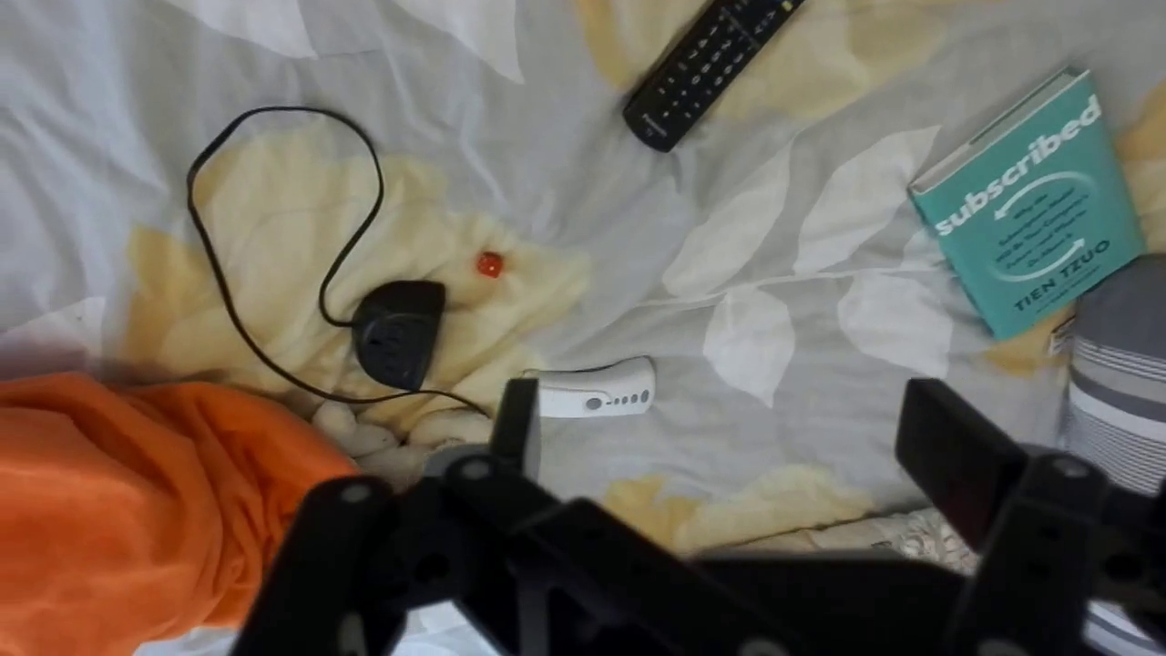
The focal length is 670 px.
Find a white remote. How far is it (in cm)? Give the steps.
Position in the image: (613, 390)
Opposite edges: (593, 370), (599, 416)
Span in pixels = √((599 - 593)² + (416 - 370)²) = 46 px
Real span ≈ 4.7 cm
Distance from the camera = focal length × real span / span in pixels = 670 × 4.7 / 46 = 68.5 cm
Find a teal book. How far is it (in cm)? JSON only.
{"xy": [1022, 201], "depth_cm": 61.9}
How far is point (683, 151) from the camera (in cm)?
52.7
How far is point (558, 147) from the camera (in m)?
0.510
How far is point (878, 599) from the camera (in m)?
0.087
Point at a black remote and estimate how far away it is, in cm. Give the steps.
Position in the image: (690, 94)
Opposite edges: (685, 36), (732, 78)
Span in pixels = √((732 - 685)² + (78 - 36)²) = 63 px
Real span ≈ 4.8 cm
Distance from the camera = focal length × real span / span in pixels = 670 × 4.8 / 63 = 51.0 cm
